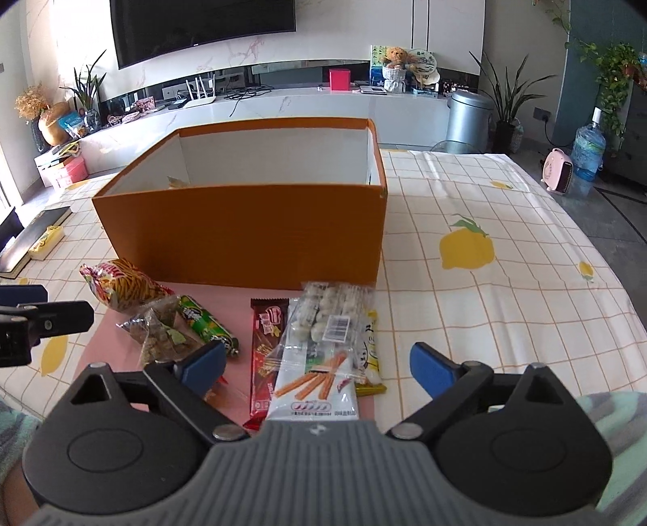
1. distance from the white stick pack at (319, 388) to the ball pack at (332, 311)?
6.3 centimetres
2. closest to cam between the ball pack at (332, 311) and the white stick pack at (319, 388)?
The white stick pack
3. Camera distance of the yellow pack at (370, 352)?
22.8 centimetres
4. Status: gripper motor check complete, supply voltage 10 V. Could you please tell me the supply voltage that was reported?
The reported supply voltage is 10 V.
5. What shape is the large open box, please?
Rectangular, with an open top
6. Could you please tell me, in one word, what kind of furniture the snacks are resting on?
Table
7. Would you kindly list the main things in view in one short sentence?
There is an open box, several snack packets, a patterned cloth, potted plants, a water bottle, a bin, a teddy bear and a television.
